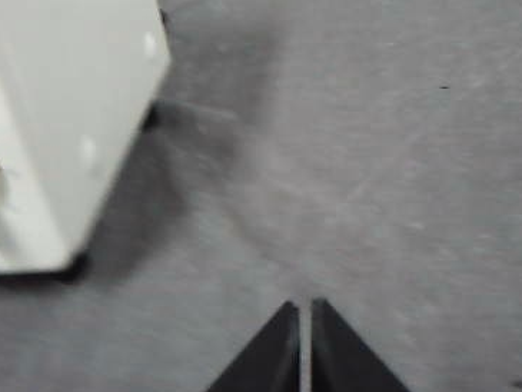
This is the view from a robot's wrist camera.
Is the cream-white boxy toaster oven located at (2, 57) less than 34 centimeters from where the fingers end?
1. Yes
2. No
1. Yes
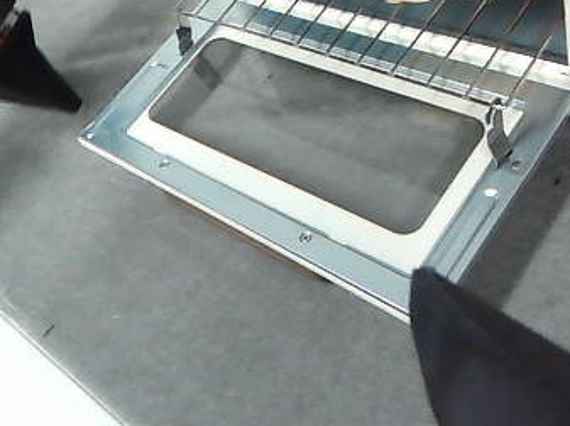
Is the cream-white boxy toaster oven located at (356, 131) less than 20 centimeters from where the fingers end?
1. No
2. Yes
1. No
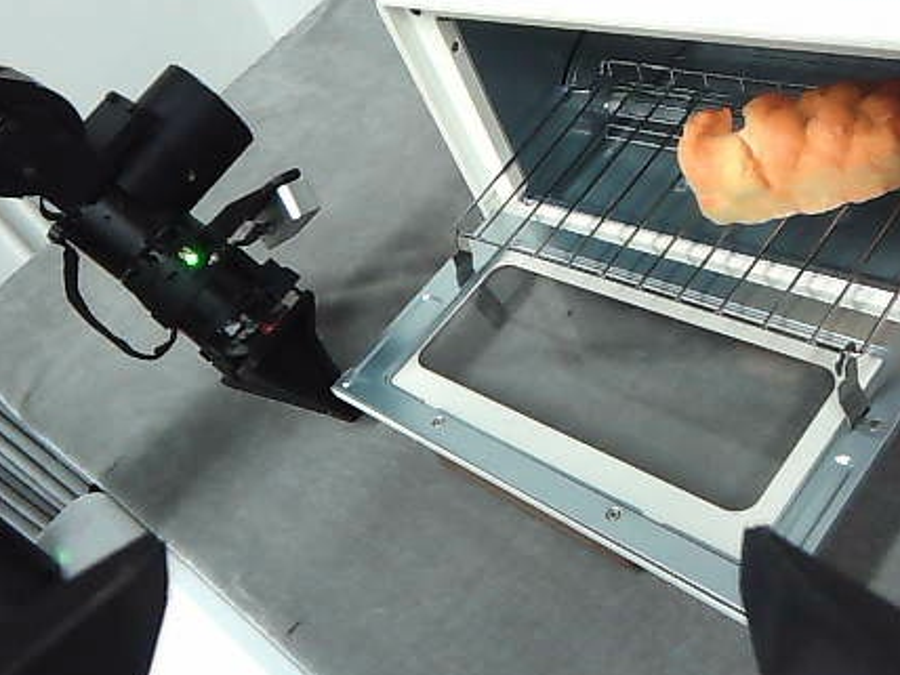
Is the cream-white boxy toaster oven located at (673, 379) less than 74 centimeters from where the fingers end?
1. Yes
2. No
1. Yes
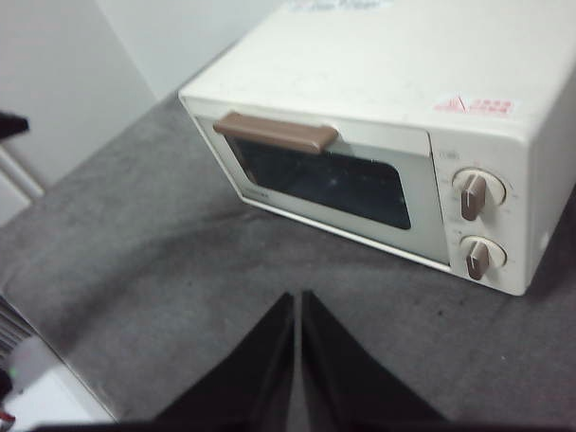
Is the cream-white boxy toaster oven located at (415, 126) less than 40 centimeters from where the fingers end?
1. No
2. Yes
2. Yes
